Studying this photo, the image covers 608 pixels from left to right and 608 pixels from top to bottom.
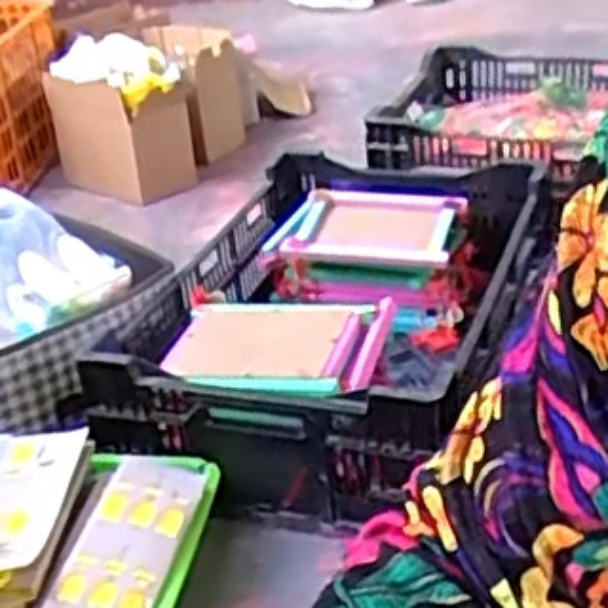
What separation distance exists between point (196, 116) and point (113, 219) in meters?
0.251

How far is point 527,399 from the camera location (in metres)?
0.298

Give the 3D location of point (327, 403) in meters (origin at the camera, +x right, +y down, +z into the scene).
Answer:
(0.023, 0.099, 1.078)

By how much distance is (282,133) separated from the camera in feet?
7.610

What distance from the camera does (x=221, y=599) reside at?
1.094 m

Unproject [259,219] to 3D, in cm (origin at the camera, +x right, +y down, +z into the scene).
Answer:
(-6.3, -12.0, 153.4)

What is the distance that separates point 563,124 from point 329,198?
1.351 ft

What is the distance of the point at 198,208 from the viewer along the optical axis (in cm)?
194.7

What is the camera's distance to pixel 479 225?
153.6 centimetres

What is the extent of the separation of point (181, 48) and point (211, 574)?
122.9 centimetres

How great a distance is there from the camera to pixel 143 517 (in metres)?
1.037

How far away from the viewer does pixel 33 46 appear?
2.297m

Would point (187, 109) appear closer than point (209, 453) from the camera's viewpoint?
No

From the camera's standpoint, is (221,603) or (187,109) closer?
(221,603)

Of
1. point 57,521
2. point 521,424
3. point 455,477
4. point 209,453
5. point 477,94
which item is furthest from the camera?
point 477,94

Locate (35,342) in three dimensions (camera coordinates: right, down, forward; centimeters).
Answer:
(-30.0, 4.3, 121.4)

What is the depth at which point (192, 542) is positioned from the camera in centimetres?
103.4

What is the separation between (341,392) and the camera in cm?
110.4

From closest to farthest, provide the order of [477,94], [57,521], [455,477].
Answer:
[455,477] → [57,521] → [477,94]

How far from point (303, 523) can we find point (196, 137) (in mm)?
1074

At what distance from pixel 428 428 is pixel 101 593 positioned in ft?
1.101

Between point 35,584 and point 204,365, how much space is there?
311 mm

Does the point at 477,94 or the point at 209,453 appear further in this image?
the point at 477,94
